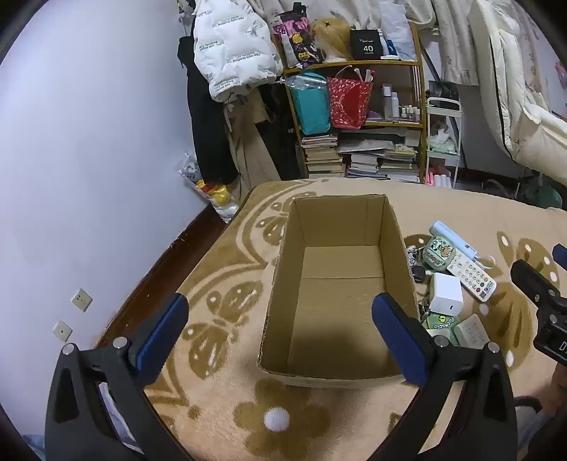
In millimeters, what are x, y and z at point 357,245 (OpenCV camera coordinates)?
(137, 25, 370)

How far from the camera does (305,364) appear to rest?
245mm

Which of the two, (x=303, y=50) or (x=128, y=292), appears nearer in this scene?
(x=303, y=50)

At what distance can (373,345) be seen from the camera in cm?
24.2

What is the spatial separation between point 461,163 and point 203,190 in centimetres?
163.4

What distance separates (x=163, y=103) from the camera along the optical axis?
90.6cm

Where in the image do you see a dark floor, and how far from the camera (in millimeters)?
(156, 270), 1030 millimeters

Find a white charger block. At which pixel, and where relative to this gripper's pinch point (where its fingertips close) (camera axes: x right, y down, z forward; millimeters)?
(445,297), offset (223, 54, 93)

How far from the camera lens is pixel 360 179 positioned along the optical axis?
21.98 inches

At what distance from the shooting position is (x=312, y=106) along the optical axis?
2.979 ft

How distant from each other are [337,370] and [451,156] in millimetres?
1125

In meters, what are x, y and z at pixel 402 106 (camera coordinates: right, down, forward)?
(0.653, -0.671, 0.899)

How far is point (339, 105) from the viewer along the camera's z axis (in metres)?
0.86

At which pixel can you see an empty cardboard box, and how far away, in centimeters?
(340, 284), 32.6 centimeters

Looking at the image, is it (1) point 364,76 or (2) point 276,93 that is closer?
(1) point 364,76

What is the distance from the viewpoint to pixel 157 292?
102.9 cm

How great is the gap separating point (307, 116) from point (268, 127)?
259 mm

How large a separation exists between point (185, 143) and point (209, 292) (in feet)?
3.32

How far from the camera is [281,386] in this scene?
232 millimetres

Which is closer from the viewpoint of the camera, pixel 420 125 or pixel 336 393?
pixel 336 393
